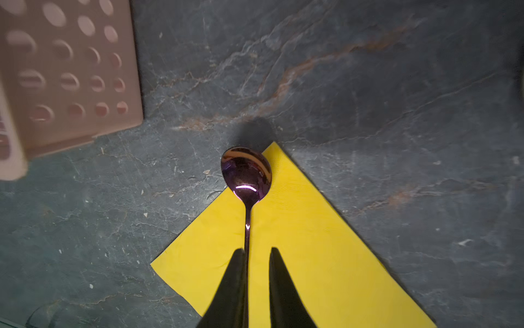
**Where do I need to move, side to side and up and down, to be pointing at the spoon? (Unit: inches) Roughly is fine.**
left: 0 inches, up: 1 inch

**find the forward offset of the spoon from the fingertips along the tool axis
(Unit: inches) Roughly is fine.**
2 inches

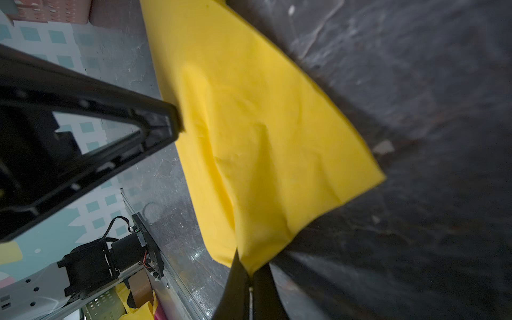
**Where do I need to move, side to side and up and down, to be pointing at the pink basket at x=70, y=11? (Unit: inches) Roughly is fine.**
left: 10 inches, up: 5 inches

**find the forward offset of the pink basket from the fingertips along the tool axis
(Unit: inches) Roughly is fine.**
9 inches

